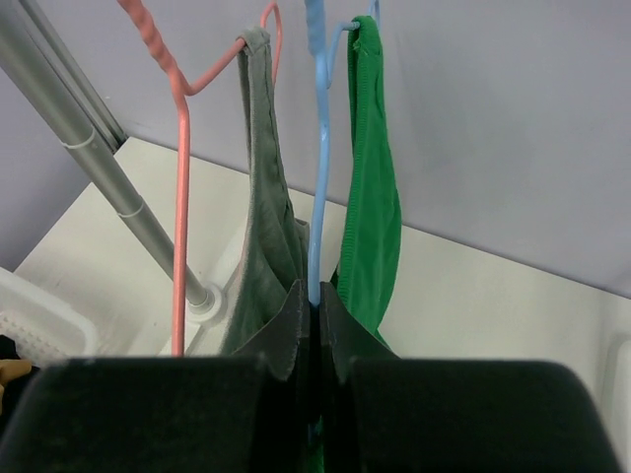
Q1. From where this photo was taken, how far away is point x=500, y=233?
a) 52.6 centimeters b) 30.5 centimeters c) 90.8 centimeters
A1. a

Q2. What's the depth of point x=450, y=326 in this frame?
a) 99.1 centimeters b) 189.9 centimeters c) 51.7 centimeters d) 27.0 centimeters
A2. c

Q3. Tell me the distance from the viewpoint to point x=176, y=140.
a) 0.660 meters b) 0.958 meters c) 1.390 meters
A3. a

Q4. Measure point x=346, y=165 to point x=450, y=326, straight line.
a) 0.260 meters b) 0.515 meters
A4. a

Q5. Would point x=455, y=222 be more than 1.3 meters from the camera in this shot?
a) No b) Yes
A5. a

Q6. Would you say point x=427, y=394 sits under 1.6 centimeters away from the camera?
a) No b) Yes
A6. a

